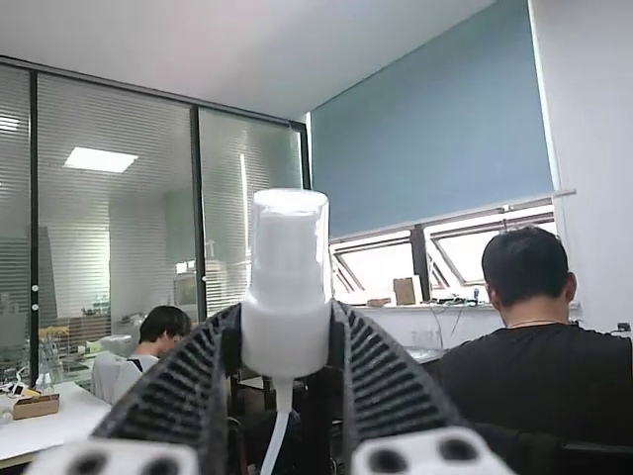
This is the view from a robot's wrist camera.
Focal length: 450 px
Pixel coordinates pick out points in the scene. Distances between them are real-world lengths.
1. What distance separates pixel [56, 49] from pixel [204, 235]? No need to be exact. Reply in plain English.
1.3 m
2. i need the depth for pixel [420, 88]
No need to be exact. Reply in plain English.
2.6 m.
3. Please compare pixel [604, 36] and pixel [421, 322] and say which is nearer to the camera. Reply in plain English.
Pretty sure it's pixel [604, 36].
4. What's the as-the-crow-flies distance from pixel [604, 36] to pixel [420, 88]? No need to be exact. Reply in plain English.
About 1.0 m apart.
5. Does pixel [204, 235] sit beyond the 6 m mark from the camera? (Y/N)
N.
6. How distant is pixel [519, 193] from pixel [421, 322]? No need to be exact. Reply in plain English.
Best guess: 0.9 m.
